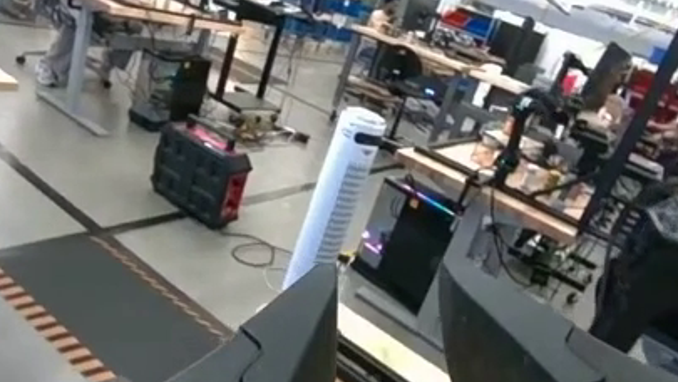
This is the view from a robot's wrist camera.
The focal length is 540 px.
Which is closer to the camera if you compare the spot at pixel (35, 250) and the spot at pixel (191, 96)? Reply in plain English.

That's the spot at pixel (35, 250).

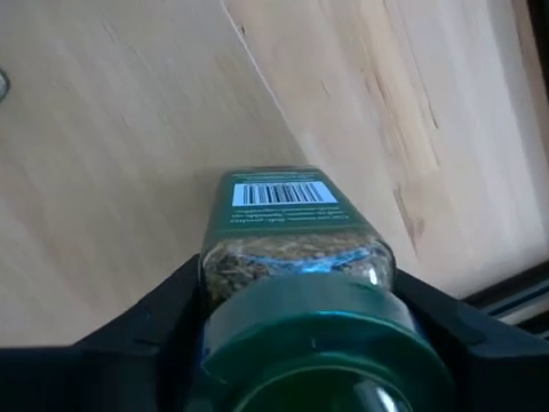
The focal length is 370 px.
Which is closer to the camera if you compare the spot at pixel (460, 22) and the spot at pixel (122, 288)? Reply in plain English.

That's the spot at pixel (122, 288).

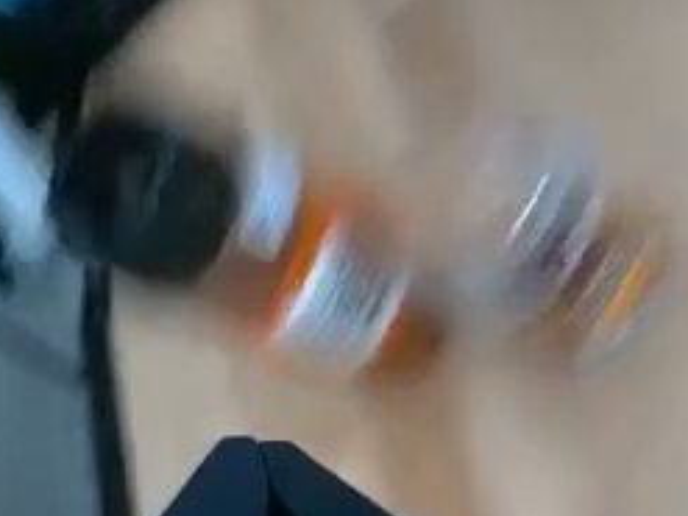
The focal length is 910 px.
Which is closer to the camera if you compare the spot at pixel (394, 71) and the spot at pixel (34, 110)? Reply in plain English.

That's the spot at pixel (394, 71).

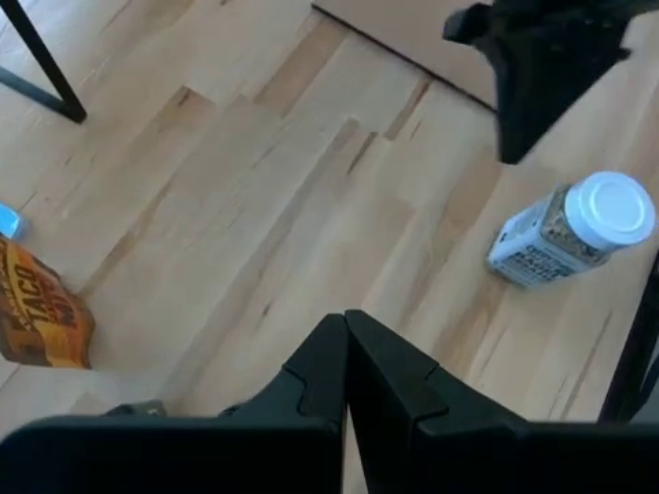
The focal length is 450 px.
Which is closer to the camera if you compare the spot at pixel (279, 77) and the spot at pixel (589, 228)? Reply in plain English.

That's the spot at pixel (589, 228).

